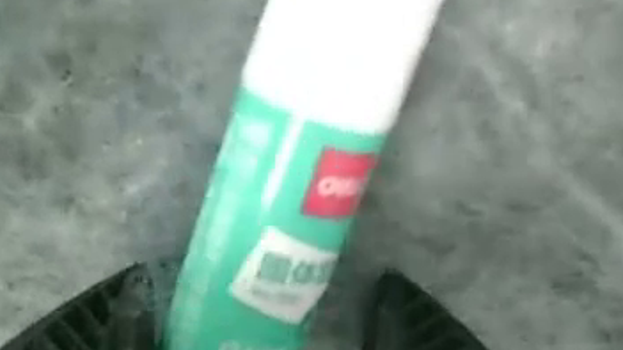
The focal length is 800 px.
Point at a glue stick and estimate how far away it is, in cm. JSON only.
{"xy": [320, 134], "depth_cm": 11.4}
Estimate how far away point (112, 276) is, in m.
0.142
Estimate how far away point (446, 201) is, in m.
0.132
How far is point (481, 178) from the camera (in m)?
0.130
